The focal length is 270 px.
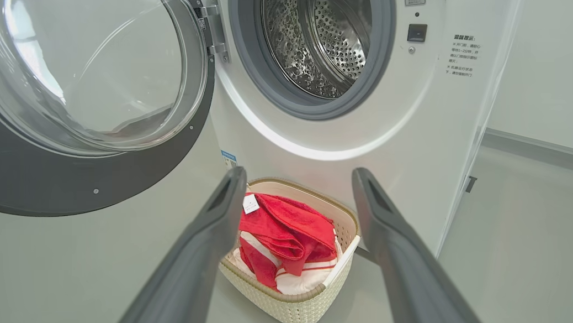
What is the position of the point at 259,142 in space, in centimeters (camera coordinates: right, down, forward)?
(-6.6, -4.4, 62.6)

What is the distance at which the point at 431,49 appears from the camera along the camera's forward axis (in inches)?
13.80

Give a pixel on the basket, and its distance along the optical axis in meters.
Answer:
(294, 306), 0.413 meters

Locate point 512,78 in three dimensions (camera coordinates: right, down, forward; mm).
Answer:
(654, -242, 774)

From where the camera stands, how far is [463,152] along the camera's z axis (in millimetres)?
369

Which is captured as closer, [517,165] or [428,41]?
[428,41]

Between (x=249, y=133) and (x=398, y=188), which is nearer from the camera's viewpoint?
(x=398, y=188)

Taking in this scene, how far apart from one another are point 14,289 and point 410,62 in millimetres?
966

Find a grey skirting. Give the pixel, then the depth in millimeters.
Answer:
(559,156), 822 millimeters

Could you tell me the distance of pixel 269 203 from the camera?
47.9cm

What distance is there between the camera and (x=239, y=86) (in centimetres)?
60.5

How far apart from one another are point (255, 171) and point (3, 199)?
1.527ft

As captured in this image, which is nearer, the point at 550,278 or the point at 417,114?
the point at 417,114

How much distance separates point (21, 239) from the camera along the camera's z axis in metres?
0.757

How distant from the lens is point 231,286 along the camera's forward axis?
580 millimetres

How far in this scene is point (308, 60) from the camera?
51.3 centimetres

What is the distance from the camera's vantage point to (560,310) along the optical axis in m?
0.462

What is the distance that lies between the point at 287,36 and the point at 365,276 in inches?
20.20

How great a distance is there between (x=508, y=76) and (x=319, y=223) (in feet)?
2.459
